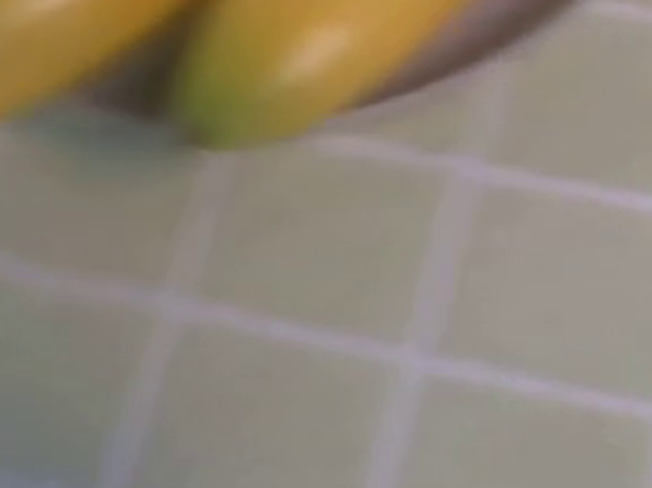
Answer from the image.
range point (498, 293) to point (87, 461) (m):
0.09
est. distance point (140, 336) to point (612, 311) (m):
0.09
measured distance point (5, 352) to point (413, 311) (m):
0.08
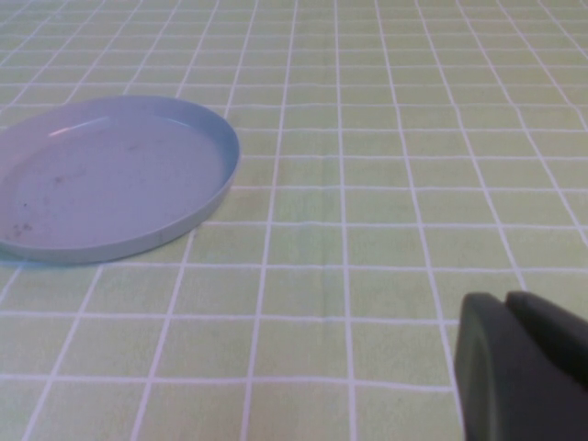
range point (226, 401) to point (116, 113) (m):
0.30
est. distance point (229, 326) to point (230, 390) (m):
0.04
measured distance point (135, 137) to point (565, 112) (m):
0.36
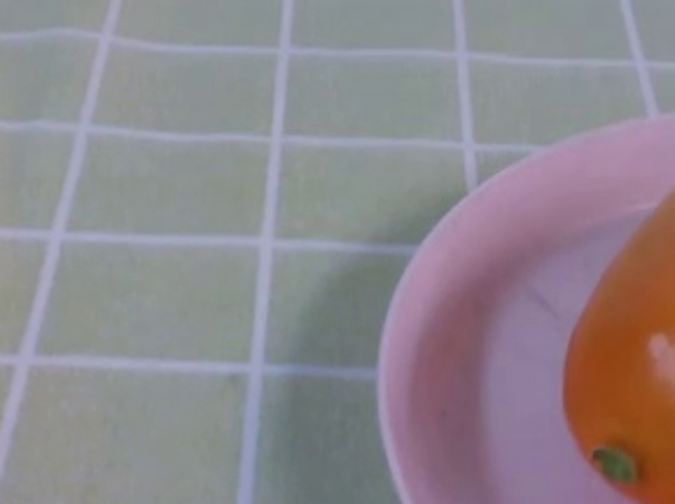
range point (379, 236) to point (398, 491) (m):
0.09
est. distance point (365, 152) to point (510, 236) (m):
0.05
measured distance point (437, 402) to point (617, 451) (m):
0.04
